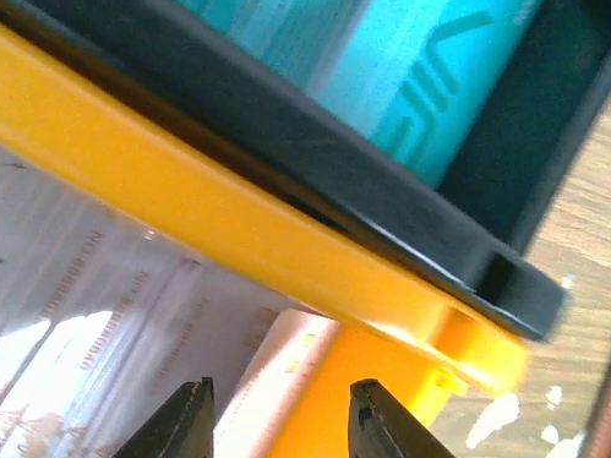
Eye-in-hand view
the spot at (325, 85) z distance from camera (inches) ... 4.5
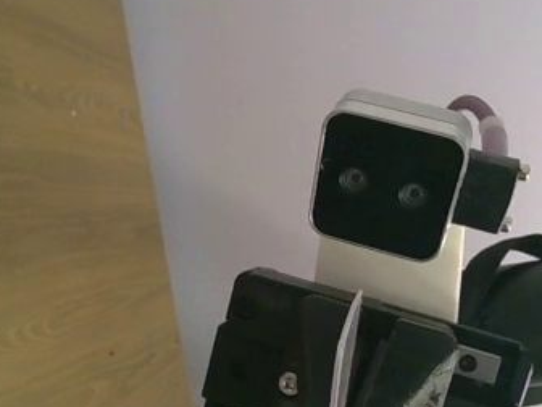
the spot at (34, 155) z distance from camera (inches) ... 22.7
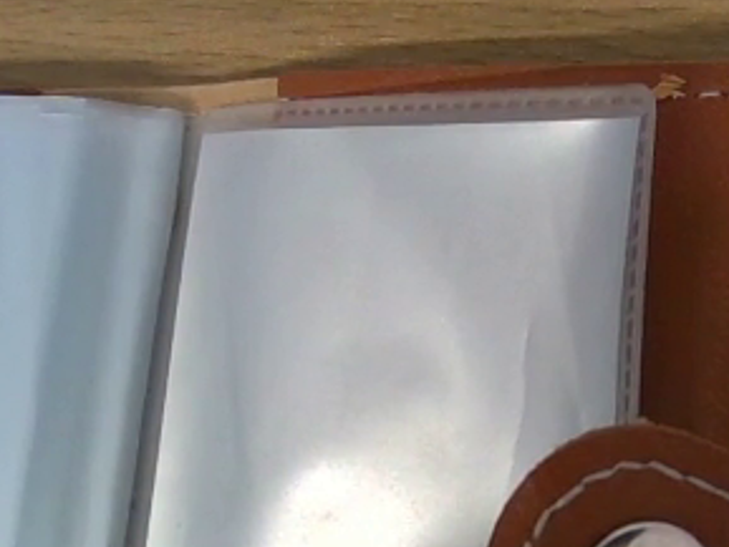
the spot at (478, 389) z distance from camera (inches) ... 3.8
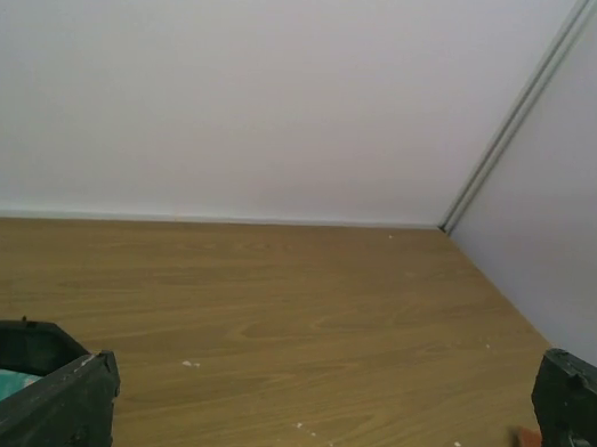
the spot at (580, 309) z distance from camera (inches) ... 30.9
